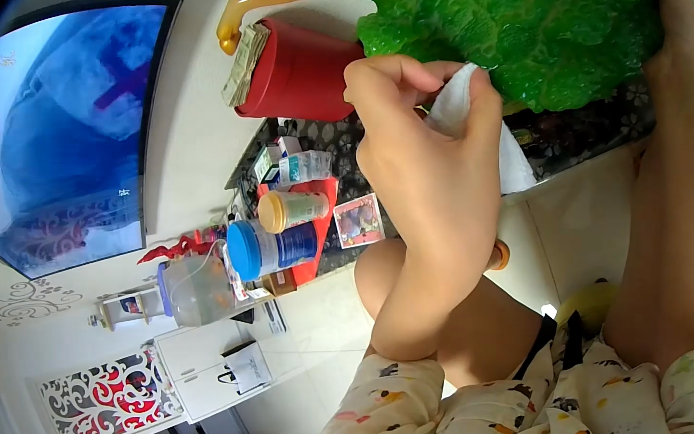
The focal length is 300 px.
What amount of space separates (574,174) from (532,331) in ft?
3.499

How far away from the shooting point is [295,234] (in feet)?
2.055

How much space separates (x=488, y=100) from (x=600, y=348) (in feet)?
1.261

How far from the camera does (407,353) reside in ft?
0.954

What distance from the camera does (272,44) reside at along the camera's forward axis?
37.8 centimetres

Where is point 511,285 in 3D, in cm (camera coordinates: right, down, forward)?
(42.1, 17.3, 66.1)

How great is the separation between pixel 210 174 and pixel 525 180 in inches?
36.77

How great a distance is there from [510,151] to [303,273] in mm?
684

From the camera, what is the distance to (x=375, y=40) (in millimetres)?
185

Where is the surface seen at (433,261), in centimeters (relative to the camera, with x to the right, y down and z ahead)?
(4.8, 2.4, 15.8)

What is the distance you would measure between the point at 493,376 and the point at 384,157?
379 mm

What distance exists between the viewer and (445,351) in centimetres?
36.9

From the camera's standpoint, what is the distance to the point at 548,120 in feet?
0.782

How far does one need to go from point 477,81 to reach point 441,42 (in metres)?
0.038

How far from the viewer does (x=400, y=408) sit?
238 mm

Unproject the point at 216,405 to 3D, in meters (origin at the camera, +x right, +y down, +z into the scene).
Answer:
(-1.134, 1.464, 1.880)

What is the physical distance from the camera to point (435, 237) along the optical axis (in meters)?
0.146

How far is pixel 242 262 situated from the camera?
584mm
